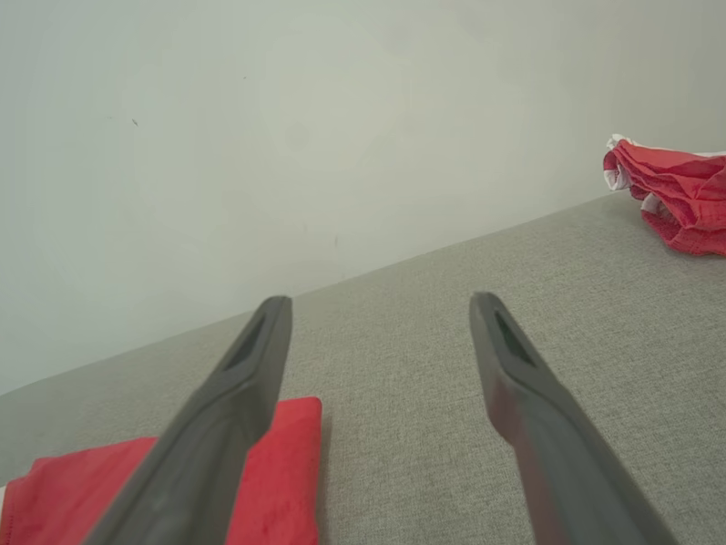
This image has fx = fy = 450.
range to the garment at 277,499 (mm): 210
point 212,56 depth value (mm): 594
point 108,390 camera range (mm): 417
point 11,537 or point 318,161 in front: point 11,537
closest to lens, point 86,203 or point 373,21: point 373,21
